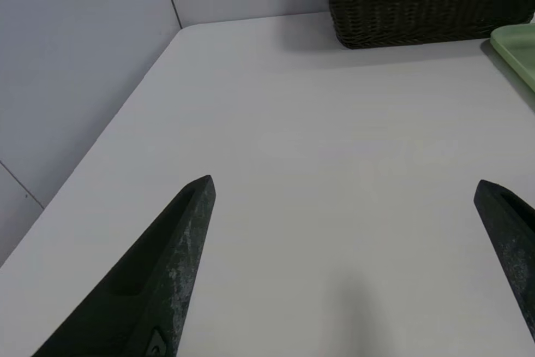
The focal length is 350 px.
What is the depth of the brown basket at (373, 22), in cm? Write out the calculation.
Actual size: about 21.4 cm
Edges: (334, 24), (511, 24)
Apparent size = 511 - 334 = 177 px
Depth = focal length * actual size / apparent size = 350 * 21.4 / 177 = 42.3 cm
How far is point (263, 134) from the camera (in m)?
0.33
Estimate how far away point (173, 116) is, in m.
0.37
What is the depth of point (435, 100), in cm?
33.9
